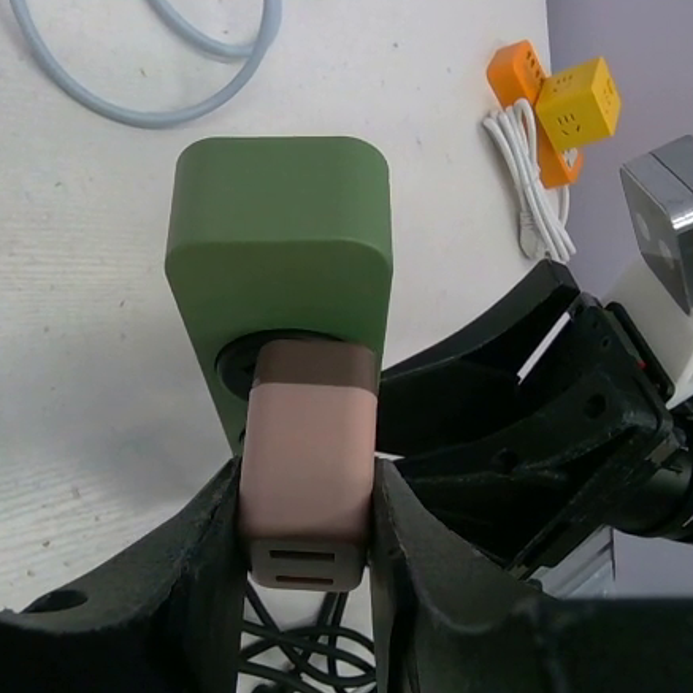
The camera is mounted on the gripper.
[request] What does the beige-pink plug near (313, 403) measure lengthwise, in centimetres?
[reply] 5.5 centimetres
[request] Looking at the picture, what's the actual width of the beige-pink plug near (313, 403), in centimetres?
[reply] 2.7 centimetres
[request] What's the depth of the beige-pink plug near (313, 403) in this frame, in centimetres?
[reply] 13.4 centimetres
